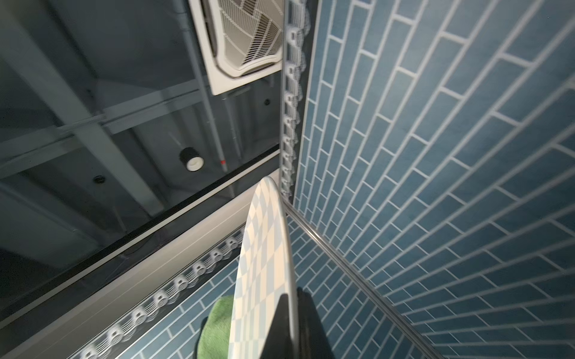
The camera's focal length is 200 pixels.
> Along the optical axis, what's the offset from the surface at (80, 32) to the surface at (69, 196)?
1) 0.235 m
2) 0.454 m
2) 0.454 m
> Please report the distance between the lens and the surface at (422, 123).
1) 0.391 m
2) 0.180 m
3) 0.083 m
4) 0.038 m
1) 0.391 m
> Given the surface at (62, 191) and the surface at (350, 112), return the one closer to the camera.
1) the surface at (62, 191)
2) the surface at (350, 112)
2) the surface at (350, 112)
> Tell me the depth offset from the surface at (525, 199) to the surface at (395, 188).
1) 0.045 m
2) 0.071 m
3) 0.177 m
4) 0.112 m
3) 0.177 m
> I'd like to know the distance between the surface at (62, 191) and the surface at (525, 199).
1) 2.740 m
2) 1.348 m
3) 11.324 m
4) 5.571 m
1) 2.740 m
